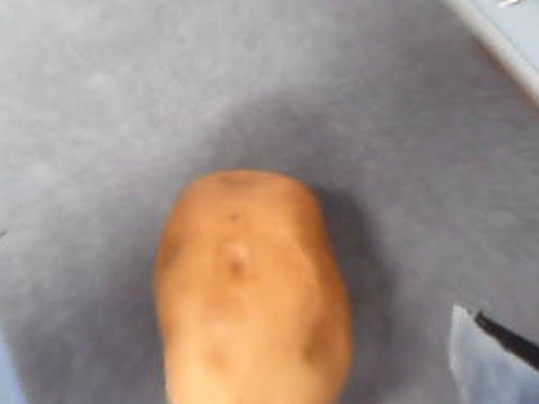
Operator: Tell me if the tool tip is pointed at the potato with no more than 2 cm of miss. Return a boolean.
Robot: False
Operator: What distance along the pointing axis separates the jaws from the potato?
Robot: Around 7.8 cm
